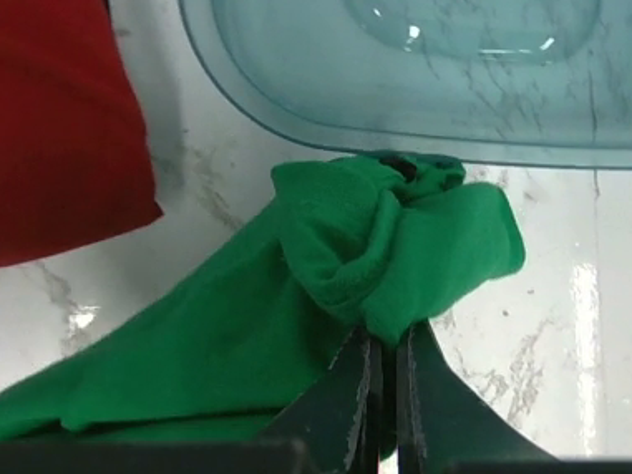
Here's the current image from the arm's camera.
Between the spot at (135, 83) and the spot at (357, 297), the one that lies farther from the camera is the spot at (135, 83).
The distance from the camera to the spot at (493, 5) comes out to 16.0 in.
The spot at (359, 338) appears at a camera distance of 4.8 in.
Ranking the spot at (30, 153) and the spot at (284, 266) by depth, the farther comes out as the spot at (30, 153).
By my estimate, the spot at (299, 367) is 5.9 in from the camera.
